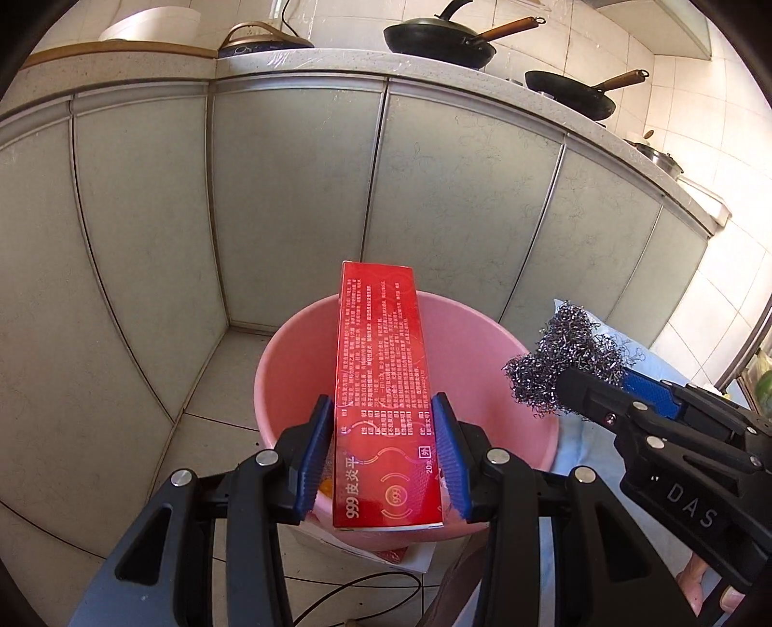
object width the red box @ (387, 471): 0.039 m
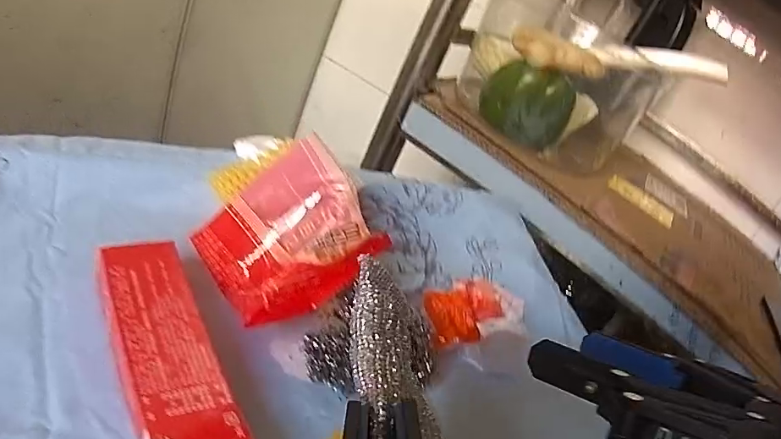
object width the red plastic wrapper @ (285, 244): 0.088 m
